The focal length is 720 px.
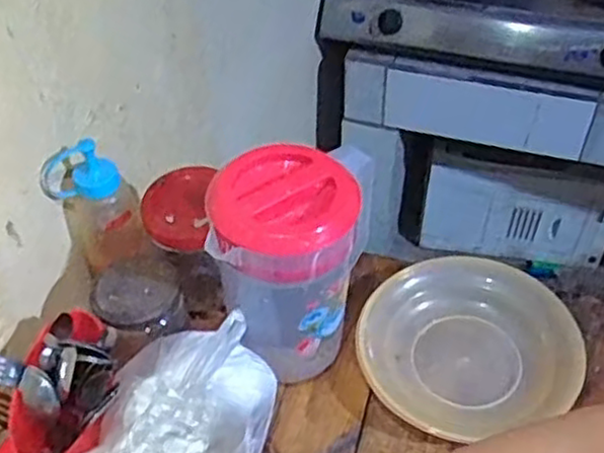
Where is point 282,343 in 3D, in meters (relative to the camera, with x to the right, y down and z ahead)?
(-0.019, 0.114, 0.701)

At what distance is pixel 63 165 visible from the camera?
702 millimetres

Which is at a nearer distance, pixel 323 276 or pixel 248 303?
pixel 323 276

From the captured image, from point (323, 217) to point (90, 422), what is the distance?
0.834 ft

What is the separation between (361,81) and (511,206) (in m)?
0.550

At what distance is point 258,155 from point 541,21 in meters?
1.002

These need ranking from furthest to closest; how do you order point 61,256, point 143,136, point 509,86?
point 509,86, point 143,136, point 61,256

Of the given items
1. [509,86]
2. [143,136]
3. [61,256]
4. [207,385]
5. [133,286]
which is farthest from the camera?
[509,86]

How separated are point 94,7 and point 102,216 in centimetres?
20.7

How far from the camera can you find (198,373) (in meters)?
0.575

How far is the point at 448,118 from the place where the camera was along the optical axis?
1515 millimetres

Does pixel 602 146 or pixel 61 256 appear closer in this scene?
pixel 61 256

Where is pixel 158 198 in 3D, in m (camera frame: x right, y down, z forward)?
(-0.145, -0.029, 0.725)

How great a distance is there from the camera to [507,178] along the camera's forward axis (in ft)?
5.679

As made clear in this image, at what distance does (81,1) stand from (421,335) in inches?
19.20

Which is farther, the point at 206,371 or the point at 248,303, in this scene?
the point at 248,303

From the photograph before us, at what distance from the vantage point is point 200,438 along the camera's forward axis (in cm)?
58.4

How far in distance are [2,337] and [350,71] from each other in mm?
996

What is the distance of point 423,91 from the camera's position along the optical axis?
4.860 feet

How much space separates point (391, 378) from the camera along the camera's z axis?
713mm

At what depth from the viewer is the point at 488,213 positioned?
5.967 feet

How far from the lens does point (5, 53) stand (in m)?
0.600

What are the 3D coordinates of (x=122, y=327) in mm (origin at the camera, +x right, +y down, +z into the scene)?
(-163, 92, 649)
